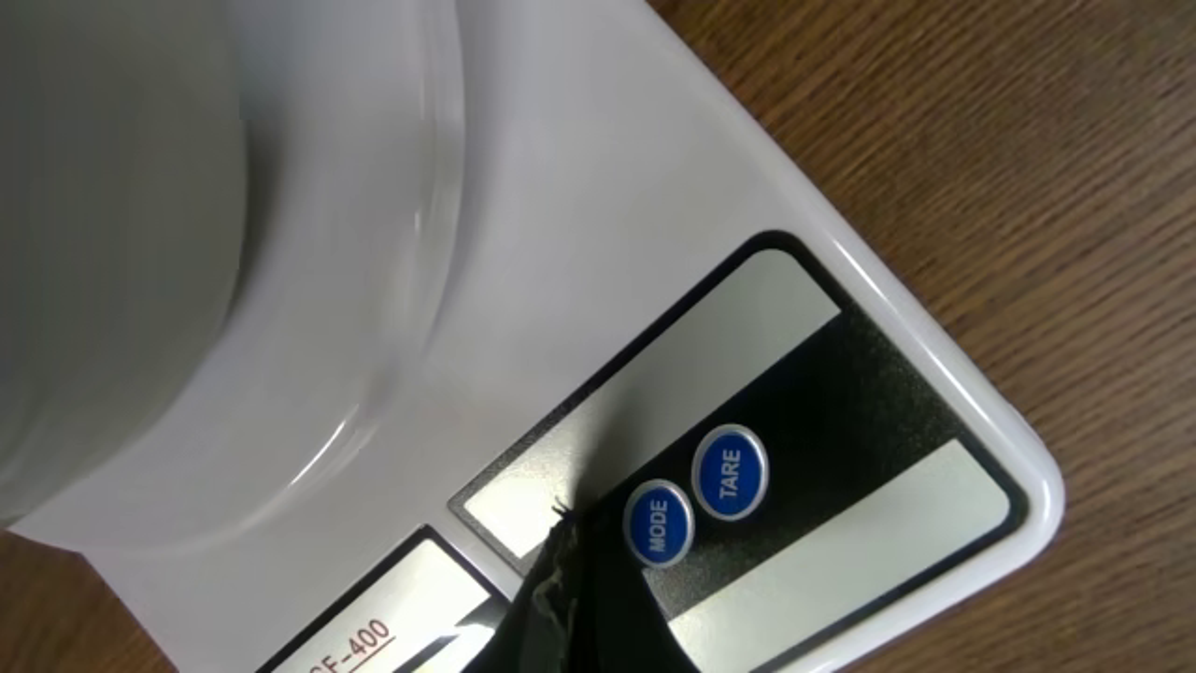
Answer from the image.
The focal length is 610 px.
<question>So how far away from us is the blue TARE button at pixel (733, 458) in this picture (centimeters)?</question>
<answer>8.8 cm</answer>
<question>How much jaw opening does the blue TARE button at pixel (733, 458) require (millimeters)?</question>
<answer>11 mm</answer>
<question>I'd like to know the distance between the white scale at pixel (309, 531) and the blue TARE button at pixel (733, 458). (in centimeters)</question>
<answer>7.6 cm</answer>
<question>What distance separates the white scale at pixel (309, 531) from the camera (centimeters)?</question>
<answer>10.8 cm</answer>
